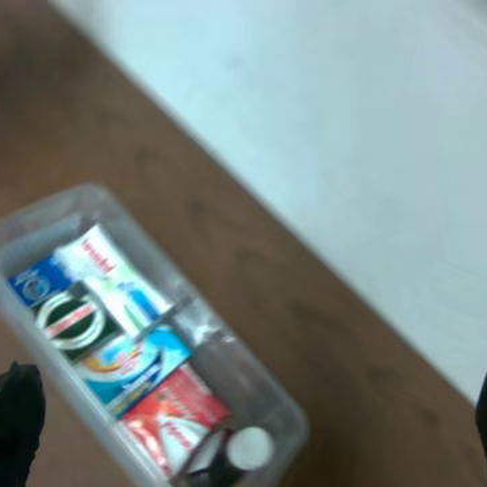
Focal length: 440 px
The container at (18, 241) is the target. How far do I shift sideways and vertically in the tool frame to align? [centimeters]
22.5 to the left, then 9.6 down

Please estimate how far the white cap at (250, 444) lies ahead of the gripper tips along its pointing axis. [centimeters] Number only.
18.1

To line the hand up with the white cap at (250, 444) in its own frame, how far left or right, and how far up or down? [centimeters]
0.8 to the left, then 22.4 down

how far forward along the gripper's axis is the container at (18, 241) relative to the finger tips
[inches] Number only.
11.5

